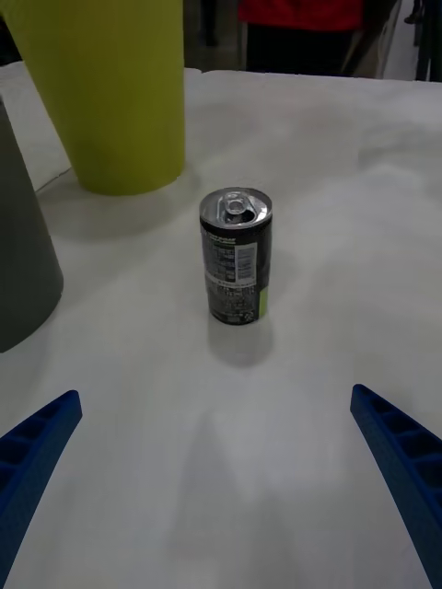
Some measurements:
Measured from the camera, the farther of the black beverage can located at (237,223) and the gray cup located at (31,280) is the gray cup.
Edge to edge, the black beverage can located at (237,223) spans 1.9 inches.
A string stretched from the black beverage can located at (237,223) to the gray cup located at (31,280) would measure 7.1 inches.
